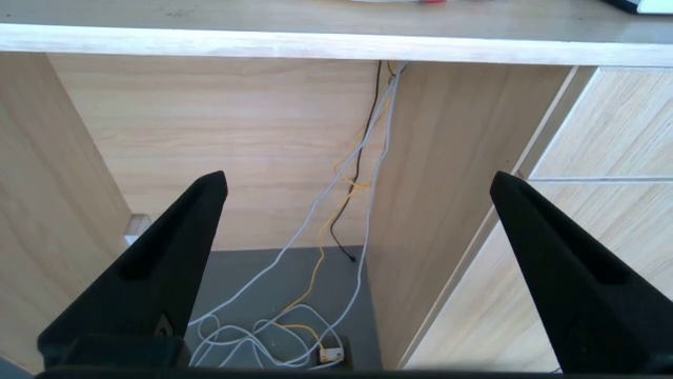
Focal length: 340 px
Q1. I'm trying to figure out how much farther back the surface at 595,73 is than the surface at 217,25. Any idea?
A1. Approximately 4.2 cm

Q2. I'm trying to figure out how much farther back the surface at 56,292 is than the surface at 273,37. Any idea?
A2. Approximately 49.9 cm

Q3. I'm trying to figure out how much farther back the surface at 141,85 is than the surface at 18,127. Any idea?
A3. Approximately 12.5 cm

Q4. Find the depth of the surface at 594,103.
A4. Approximately 29.4 cm

